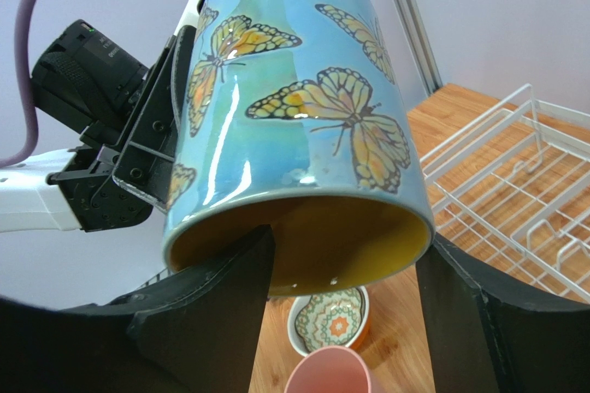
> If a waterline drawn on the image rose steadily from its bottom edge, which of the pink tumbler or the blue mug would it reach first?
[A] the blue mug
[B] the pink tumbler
[B] the pink tumbler
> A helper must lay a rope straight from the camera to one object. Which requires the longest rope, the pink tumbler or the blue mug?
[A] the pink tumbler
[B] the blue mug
[A] the pink tumbler
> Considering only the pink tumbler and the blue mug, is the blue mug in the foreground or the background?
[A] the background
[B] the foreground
[B] the foreground
